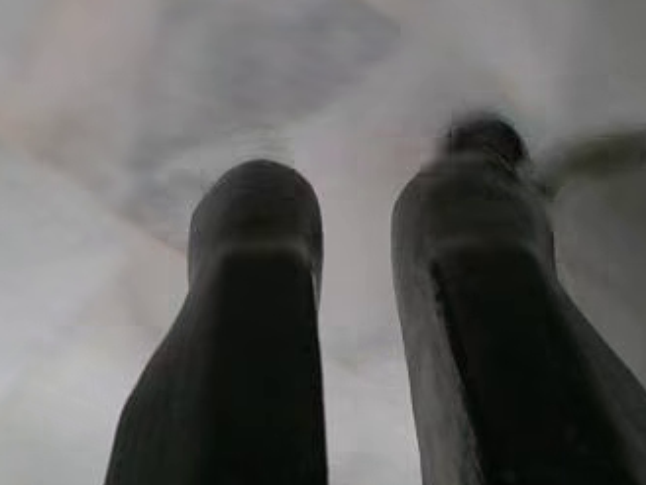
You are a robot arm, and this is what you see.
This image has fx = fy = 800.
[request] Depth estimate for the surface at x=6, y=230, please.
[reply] Roughly 24.4 inches
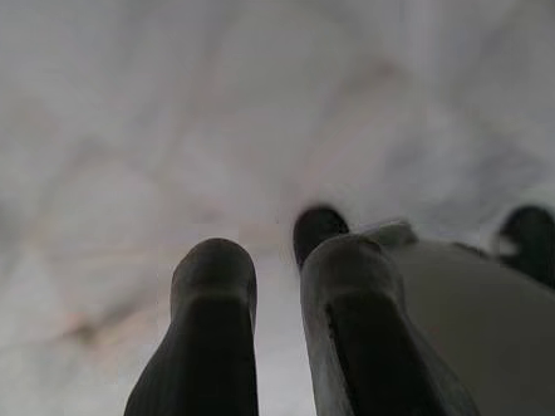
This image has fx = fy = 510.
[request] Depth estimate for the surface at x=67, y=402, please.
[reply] Roughly 23.2 inches
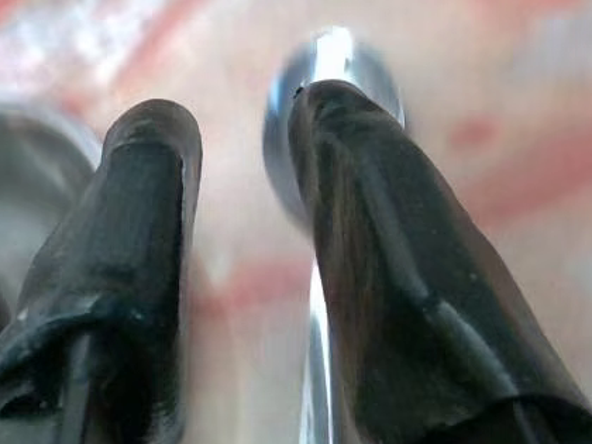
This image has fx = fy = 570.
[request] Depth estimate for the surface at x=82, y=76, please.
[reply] Roughly 9.0 inches
